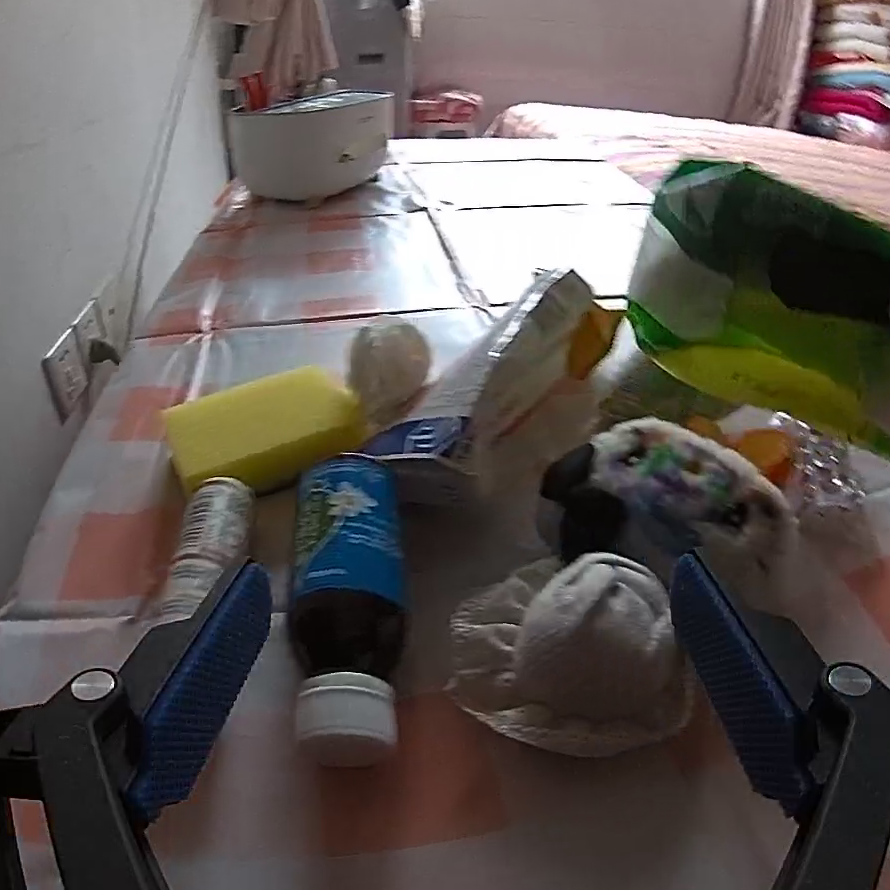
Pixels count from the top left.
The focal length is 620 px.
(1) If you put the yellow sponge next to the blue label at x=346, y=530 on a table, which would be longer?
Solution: the yellow sponge
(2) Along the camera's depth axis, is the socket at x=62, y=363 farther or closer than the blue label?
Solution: farther
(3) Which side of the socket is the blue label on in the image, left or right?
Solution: right
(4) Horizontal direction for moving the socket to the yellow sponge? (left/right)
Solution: right
